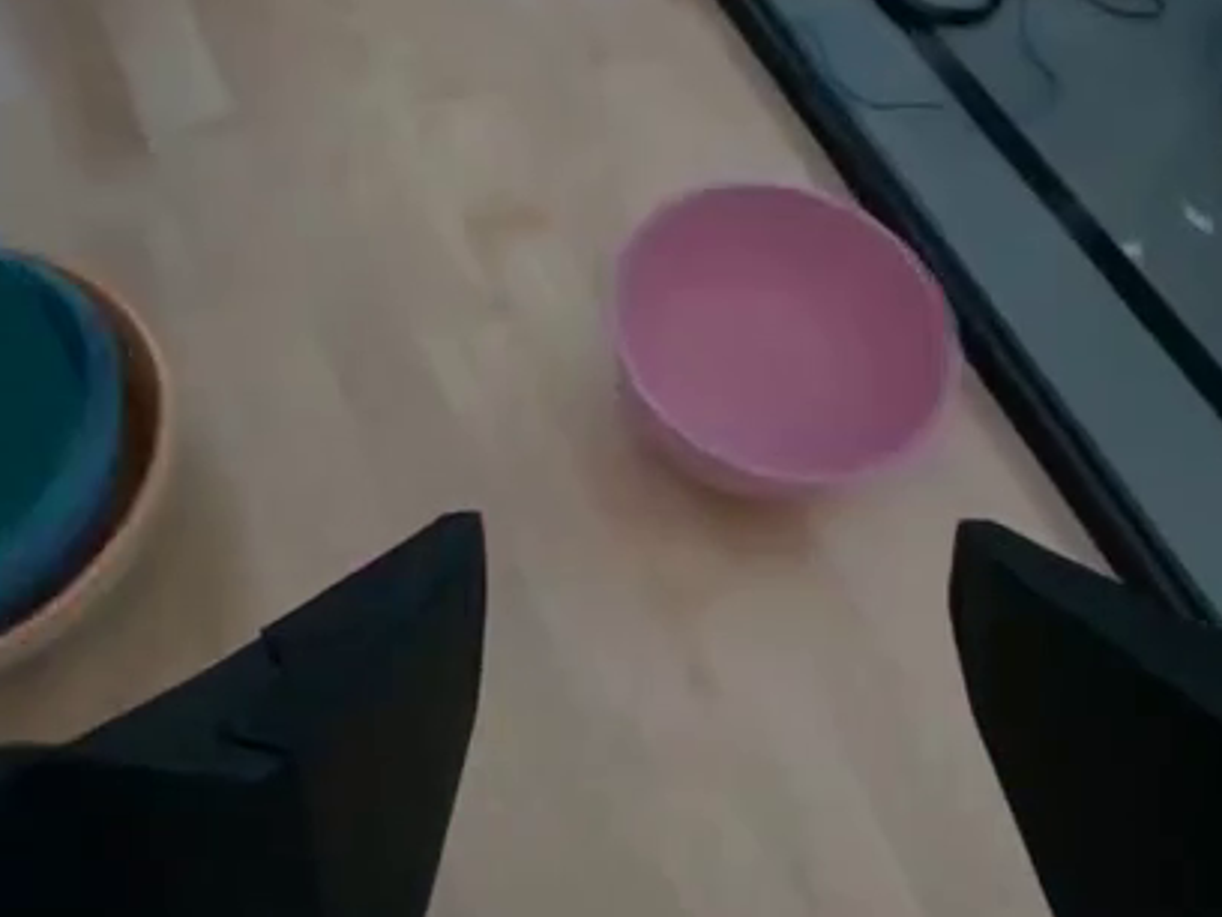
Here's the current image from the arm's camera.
The span of the pink bowl from edge to edge is six inches.
The distance between the lens and the pink bowl is nineteen inches.
